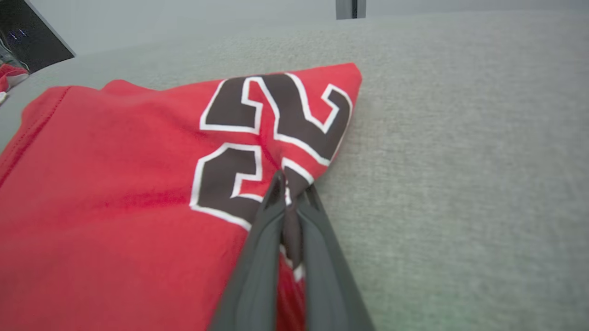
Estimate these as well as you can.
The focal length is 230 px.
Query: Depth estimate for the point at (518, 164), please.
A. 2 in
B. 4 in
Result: B
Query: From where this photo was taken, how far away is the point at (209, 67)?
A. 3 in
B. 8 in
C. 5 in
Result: B
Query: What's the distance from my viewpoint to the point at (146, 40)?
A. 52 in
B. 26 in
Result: B
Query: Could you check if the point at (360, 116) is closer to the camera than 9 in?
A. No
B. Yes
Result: B
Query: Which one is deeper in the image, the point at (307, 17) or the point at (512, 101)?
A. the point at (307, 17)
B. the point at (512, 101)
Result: A
